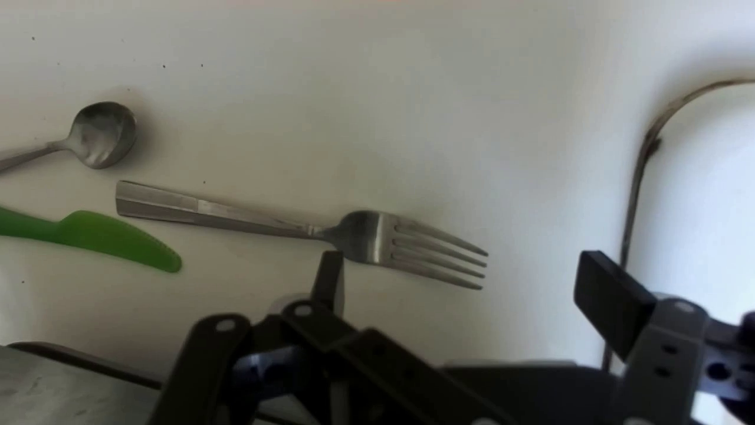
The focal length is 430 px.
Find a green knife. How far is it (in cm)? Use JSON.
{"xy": [90, 231], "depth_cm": 25.1}
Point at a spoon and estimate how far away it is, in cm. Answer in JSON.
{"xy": [101, 137], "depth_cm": 23.0}
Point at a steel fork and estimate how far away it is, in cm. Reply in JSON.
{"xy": [384, 239], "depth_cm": 20.7}
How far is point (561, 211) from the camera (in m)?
0.186
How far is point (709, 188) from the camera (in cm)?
15.9
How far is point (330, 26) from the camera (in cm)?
20.0
